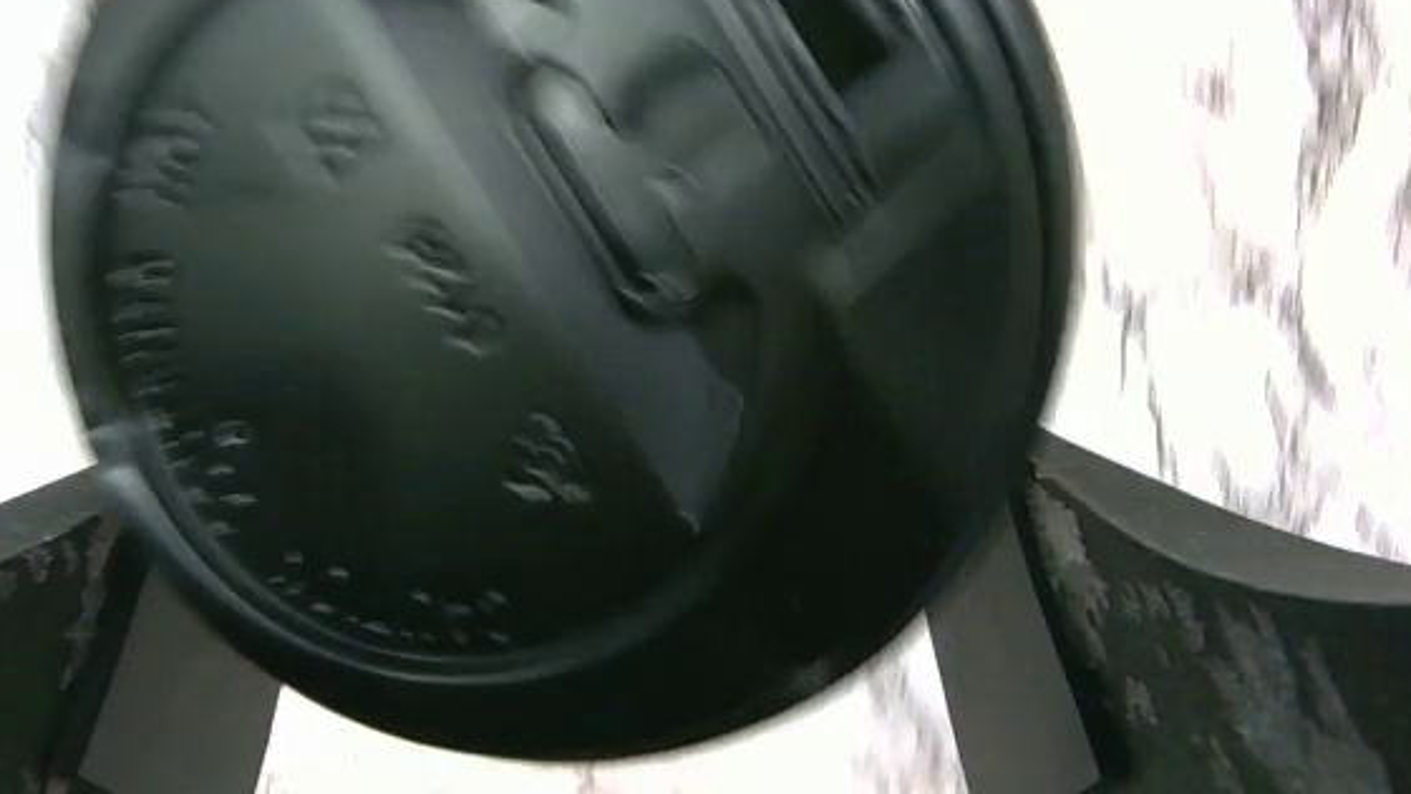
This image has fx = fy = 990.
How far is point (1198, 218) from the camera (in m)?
0.174
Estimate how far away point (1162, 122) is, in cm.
17.3
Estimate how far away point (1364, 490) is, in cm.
17.3
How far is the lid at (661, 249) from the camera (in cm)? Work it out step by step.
Physical size ≈ 8.2 cm
Endpoints: (63, 149), (1062, 316)
Apparent size = sqrt((1062 - 63)^2 + (316 - 149)^2) = 1013 px
Depth = focal length * physical size / apparent size = 990 * 8.2 / 1013 = 8.0 cm
